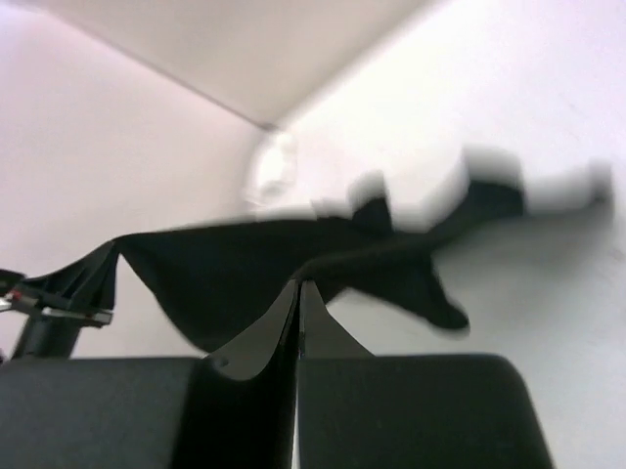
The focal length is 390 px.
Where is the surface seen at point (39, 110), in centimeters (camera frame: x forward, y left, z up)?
(74.7, 54.1, 25.0)

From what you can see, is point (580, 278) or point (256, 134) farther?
point (256, 134)

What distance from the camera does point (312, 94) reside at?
85.0cm

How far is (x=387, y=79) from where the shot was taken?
61.7 centimetres

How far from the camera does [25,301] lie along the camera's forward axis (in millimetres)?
425

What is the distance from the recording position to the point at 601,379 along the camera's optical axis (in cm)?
26.7

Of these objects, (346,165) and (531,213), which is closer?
(531,213)

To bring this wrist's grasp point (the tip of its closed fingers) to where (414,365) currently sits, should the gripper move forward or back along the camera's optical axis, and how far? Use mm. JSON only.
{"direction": "back", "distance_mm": 116}

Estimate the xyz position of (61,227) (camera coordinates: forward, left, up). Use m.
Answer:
(0.740, 0.493, 0.021)

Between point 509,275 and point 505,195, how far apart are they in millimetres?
72

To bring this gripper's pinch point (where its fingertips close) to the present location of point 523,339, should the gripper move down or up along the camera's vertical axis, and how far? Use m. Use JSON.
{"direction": "down", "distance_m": 0.065}

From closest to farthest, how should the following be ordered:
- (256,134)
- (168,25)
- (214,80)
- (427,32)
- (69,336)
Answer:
(69,336)
(427,32)
(168,25)
(214,80)
(256,134)

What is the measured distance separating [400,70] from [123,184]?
60.7 centimetres

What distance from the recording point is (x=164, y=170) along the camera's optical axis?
88.1 centimetres

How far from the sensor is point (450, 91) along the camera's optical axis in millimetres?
487

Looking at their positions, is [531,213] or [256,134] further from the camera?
[256,134]

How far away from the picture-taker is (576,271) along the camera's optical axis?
302mm

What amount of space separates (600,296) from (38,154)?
89.6 cm

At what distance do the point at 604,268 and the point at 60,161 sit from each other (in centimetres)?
88.1

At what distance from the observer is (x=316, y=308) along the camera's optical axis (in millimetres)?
113

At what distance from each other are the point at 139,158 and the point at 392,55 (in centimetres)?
57.7

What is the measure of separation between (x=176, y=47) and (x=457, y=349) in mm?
782

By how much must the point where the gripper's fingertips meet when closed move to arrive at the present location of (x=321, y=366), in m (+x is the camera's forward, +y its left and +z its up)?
(-0.115, -0.006, 0.008)

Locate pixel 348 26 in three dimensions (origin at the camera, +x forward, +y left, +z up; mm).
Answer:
(669, -59, 370)

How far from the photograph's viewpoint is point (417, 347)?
1.324 ft

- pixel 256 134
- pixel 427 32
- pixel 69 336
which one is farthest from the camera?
pixel 256 134

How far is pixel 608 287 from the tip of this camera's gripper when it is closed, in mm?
258
